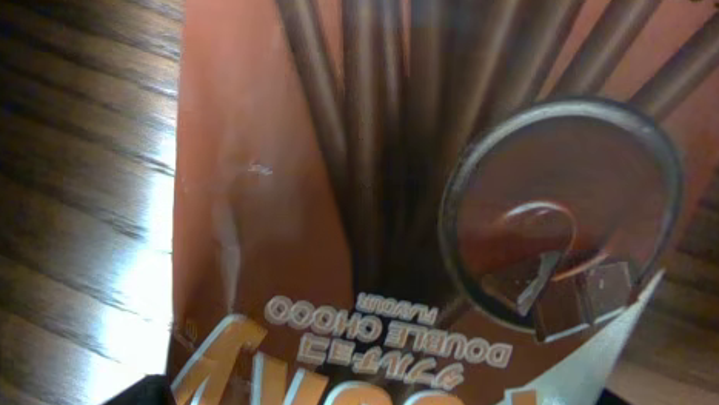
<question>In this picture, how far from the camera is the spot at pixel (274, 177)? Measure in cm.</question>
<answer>6.8 centimeters</answer>
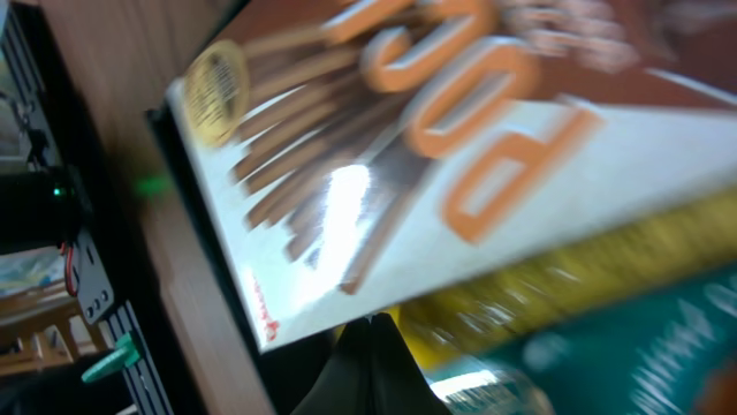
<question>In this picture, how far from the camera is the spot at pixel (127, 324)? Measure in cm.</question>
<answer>30.1 centimeters</answer>
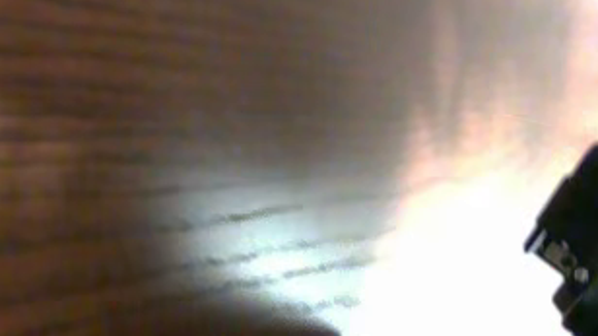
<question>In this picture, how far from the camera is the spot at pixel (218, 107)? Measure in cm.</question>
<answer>17.5 centimeters</answer>
